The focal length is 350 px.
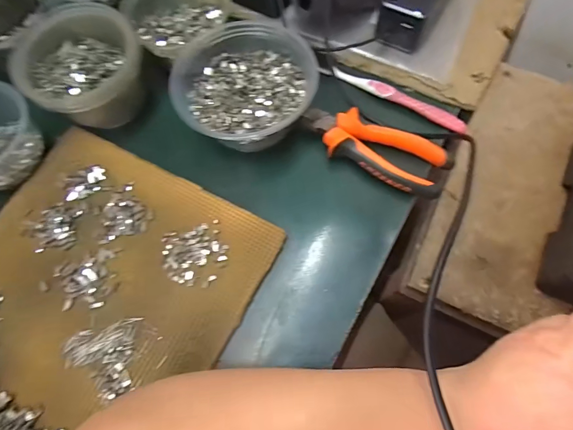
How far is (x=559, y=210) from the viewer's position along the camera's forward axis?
1.145 ft

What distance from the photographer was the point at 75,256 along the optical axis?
0.33 m

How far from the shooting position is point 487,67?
1.253ft

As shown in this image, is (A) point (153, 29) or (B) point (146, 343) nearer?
(B) point (146, 343)

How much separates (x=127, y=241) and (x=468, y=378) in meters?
0.30

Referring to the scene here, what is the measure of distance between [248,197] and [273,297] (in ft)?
0.33

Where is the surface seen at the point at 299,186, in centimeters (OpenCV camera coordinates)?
(1.3, -2.9, 34.6)

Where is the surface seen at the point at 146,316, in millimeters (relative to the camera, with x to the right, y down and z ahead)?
(-122, 88, 304)

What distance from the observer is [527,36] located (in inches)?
19.65

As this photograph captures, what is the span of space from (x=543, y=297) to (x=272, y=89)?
0.33m

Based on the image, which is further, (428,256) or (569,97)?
(569,97)

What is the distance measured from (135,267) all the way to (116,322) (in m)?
0.05

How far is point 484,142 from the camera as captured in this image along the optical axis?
377 millimetres

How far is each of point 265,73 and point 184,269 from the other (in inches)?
8.49

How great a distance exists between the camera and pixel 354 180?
354mm

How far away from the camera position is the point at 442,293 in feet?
1.08

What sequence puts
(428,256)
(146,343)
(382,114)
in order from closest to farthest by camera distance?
1. (146,343)
2. (428,256)
3. (382,114)

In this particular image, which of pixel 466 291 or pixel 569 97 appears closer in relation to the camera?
pixel 466 291

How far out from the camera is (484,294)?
32.5cm

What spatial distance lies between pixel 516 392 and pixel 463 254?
6.30 inches

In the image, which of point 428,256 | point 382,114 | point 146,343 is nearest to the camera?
point 146,343

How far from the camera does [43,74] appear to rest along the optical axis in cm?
33.7

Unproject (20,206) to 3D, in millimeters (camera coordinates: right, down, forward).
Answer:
(-267, -8, 351)
